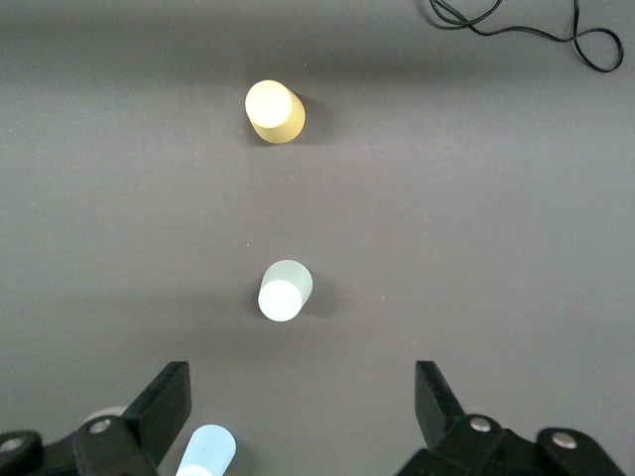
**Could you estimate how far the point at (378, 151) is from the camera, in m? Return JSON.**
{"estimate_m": 0.548}

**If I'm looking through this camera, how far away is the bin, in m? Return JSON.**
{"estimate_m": null}

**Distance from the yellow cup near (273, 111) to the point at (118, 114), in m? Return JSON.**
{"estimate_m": 0.256}

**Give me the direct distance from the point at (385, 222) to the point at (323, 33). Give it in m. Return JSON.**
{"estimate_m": 0.278}

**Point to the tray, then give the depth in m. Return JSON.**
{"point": null, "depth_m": null}

